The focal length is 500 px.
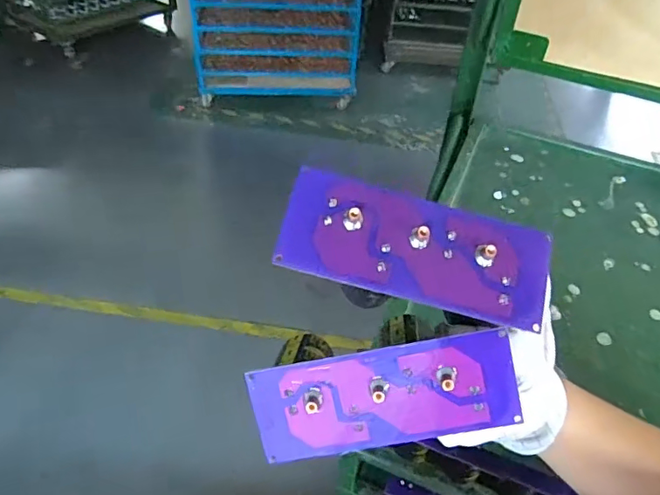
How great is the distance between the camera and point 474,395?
0.843 feet

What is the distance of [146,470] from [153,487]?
73 millimetres

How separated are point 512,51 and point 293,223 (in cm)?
61.5

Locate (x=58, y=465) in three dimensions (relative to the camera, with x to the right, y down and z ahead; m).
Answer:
(-0.804, 0.648, 1.580)

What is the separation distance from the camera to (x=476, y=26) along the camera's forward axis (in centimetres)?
73.9

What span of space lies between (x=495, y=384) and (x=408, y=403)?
0.151 ft

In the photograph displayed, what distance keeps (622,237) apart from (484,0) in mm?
390

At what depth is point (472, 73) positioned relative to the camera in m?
0.786

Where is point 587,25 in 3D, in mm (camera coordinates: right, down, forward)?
(355, -305, 653)

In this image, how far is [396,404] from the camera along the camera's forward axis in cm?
26.5

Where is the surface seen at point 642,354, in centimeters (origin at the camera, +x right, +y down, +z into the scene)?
(32.8, 11.3, 51.0)

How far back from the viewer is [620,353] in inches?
20.17

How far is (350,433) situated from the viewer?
0.892 feet

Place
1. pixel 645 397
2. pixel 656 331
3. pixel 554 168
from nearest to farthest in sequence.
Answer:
pixel 645 397, pixel 656 331, pixel 554 168

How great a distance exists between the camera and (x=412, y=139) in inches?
110.15

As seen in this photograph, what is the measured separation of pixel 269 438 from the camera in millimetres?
279

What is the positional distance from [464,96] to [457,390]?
665 millimetres

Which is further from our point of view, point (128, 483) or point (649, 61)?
point (128, 483)

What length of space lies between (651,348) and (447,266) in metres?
0.400

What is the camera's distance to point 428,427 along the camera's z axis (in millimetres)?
265

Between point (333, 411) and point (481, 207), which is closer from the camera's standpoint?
point (333, 411)

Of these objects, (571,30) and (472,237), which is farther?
(571,30)

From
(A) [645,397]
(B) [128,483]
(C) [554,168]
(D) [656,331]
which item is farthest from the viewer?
(B) [128,483]
